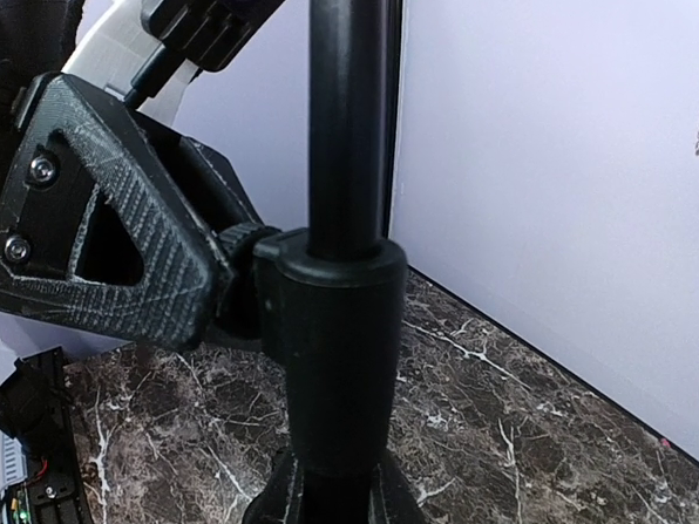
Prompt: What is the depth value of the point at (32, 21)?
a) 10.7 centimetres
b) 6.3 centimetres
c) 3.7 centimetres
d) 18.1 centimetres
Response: a) 10.7 centimetres

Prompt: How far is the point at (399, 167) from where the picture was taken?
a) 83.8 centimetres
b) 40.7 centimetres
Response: a) 83.8 centimetres

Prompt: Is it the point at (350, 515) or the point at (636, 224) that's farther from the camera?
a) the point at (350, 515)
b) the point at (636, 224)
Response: b) the point at (636, 224)

